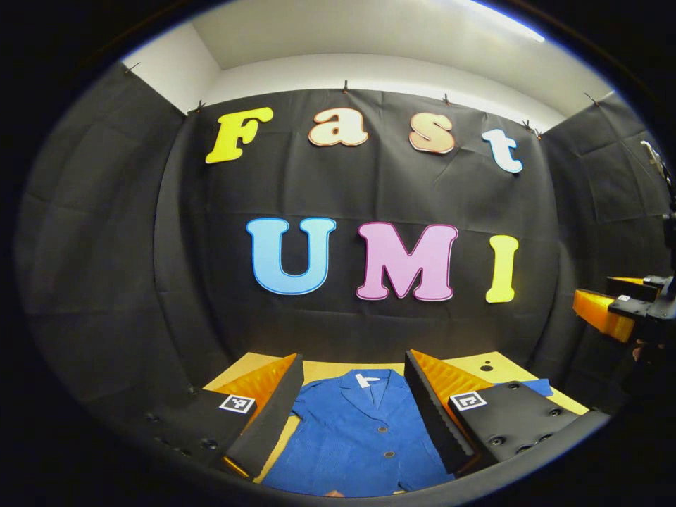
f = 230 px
Question: For this image, determine the depth of the wooden table at (498, 366). Round it. Answer in a sentence.
Answer: Looking through the camera, the wooden table at (498, 366) is about 0.63 metres away.

Question: Give me the depth of the point at (528, 348). Round it. Answer in a sentence.
Answer: The point at (528, 348) is at a depth of 0.73 metres.

Question: Looking at this photo, what's the depth of the point at (366, 367)? Round it. Answer in a sentence.
Answer: The range from the camera to the point at (366, 367) is 0.80 metres.

Question: Next, the distance between the point at (361, 91) and the wooden table at (498, 366). Round it. Answer in a sentence.
Answer: The estimated distance from the wooden table at (498, 366) to the point at (361, 91) is 1.51 metres.

Question: What distance separates the point at (430, 187) from the camera? Round it. Answer in a sentence.
Answer: The range from the camera to the point at (430, 187) is 0.77 metres.

